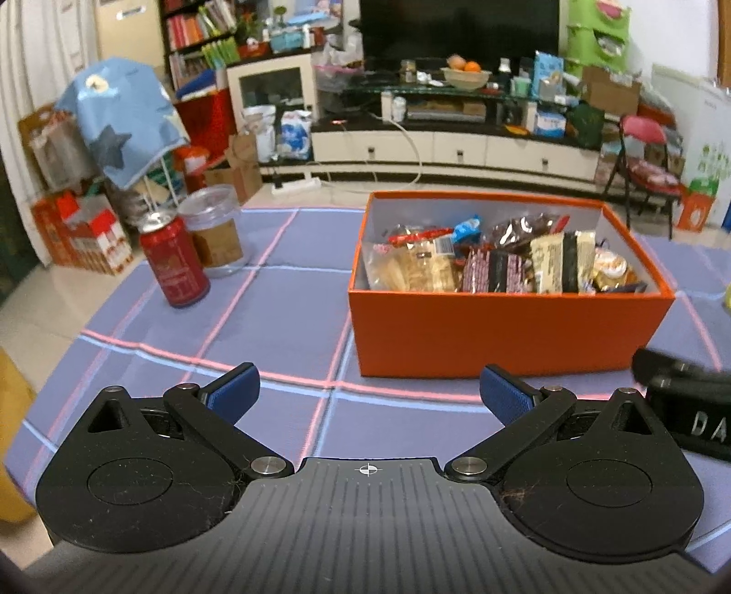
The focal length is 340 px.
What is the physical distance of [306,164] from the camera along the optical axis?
5.261ft

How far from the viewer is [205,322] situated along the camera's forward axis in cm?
37.3

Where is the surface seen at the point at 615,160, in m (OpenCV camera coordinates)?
(1.149, -0.594, 1.236)

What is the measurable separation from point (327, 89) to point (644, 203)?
176.0cm

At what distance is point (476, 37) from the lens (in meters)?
1.310

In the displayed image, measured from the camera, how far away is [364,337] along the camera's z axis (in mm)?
269

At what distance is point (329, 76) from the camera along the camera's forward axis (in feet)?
4.737

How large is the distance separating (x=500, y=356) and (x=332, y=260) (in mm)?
261

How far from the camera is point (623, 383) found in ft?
0.877

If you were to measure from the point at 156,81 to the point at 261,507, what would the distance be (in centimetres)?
172.5

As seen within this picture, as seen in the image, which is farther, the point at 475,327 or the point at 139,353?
the point at 139,353

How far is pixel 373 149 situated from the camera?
1510 millimetres

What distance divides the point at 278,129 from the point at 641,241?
165.3cm

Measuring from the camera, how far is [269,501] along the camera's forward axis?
0.164 ft

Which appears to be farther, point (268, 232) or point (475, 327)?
point (268, 232)

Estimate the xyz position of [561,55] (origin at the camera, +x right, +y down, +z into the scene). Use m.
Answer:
(1.102, -1.345, 1.433)

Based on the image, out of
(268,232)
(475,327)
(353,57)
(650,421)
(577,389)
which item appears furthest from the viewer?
(353,57)

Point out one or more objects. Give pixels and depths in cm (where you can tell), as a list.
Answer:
- orange box (503, 336): 25.1 cm
- red can (174, 263): 35.6 cm
- clear lidded jar (215, 238)
- tablecloth (283, 320): 37.0 cm
